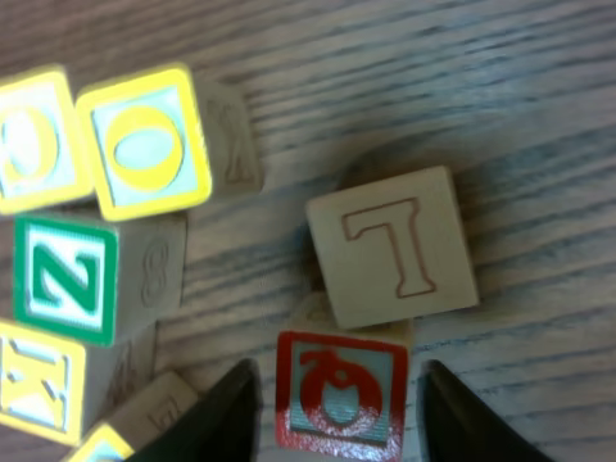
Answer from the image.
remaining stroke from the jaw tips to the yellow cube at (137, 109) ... 0.02 m
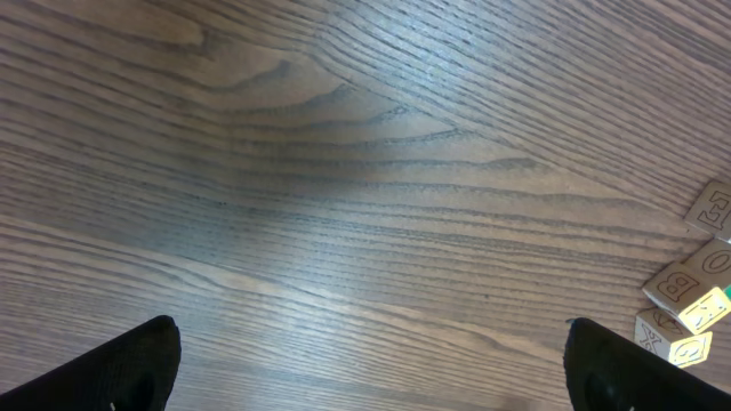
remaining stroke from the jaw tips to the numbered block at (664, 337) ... 0.12 m
